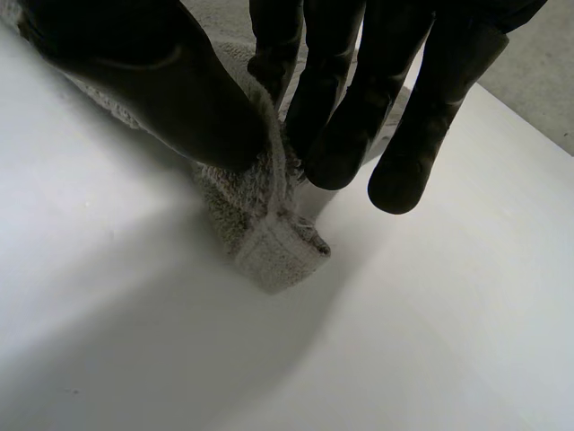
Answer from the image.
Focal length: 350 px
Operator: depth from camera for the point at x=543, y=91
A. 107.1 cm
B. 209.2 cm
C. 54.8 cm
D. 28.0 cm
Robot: C. 54.8 cm
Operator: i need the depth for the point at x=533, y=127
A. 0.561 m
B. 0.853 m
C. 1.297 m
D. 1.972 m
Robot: A. 0.561 m
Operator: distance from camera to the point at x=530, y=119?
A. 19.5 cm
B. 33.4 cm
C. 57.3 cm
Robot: C. 57.3 cm
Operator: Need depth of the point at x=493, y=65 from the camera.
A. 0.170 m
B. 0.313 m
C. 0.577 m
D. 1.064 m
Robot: C. 0.577 m
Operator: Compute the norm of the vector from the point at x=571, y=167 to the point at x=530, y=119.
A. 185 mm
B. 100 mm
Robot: B. 100 mm
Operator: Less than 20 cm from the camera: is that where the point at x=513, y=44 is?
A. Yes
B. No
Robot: B. No
